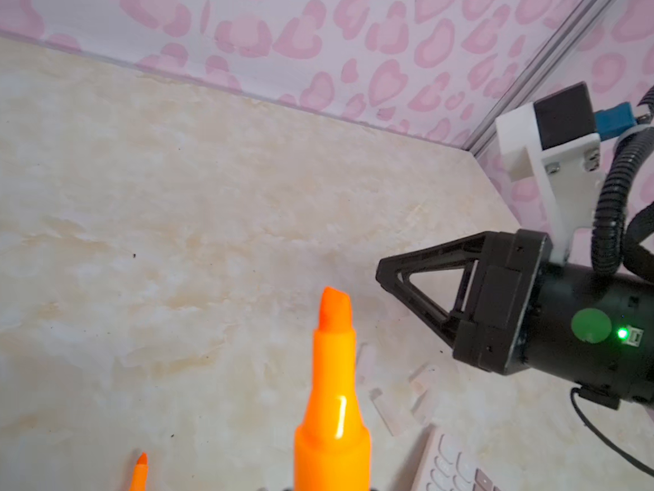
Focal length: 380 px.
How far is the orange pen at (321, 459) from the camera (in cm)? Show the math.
Real span ≈ 1.5 cm
Opposite edges: (295, 459), (369, 461)
Span in pixels = √((369 - 295)² + (461 - 459)²) = 74 px
Depth = focal length · real span / span in pixels = 380 · 1.5 / 74 = 7.7 cm
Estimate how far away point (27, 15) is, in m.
0.393
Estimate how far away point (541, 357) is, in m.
0.191
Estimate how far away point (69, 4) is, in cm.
39.9
